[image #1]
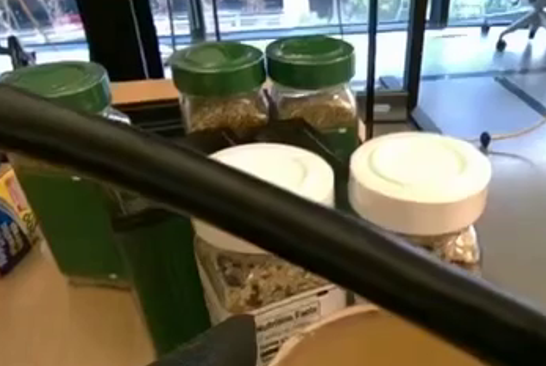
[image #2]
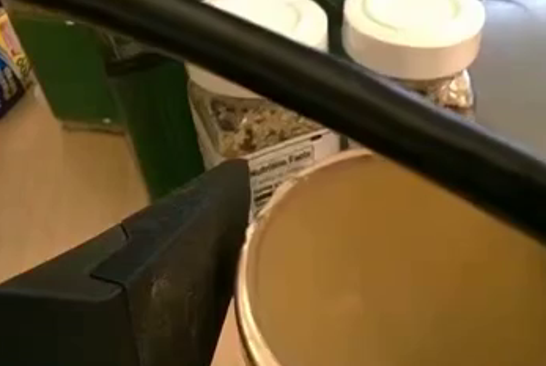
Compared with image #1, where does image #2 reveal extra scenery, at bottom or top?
bottom
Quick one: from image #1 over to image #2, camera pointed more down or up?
down
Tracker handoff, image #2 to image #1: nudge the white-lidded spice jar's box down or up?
down
